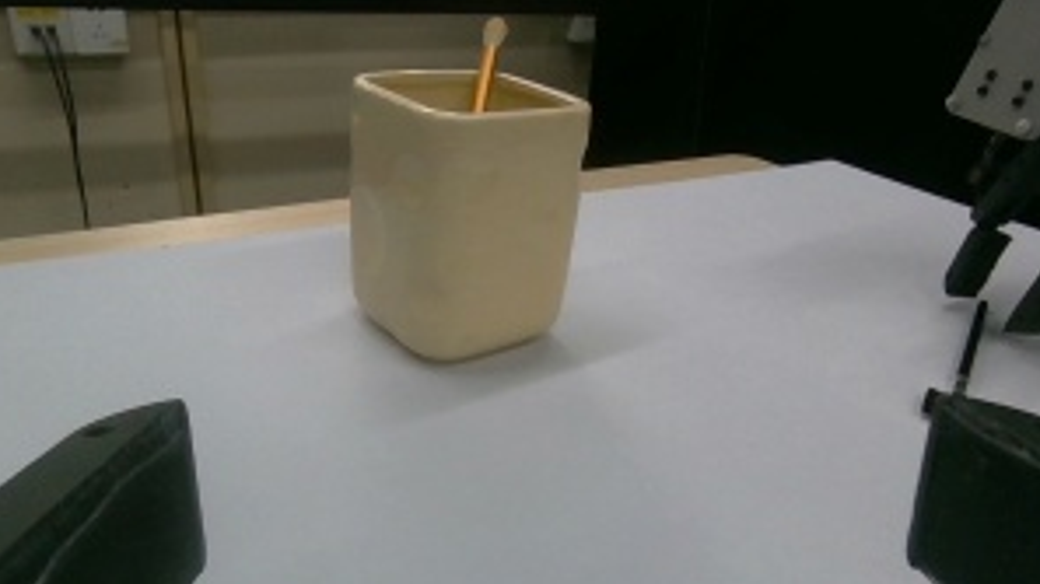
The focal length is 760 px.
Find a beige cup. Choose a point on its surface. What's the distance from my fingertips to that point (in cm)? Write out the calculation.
Where the fingertips would meet: at (545, 427), depth ≈ 11.4 cm
Beige cup: at (460, 176), depth ≈ 28.8 cm
Forward = object depth − fingertip depth = 28.8 − 11.4 = 17.4 cm
Right of the fingertips ≈ -1.7 cm
Down from the fingertips ≈ -8.4 cm
Distance = √(forward² + right² + down²) = √(17.4² + (-1.7)² + (-8.4)²) = 19.4 cm
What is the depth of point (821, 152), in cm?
127.5
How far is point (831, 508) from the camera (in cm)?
27.6
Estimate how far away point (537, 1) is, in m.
1.283
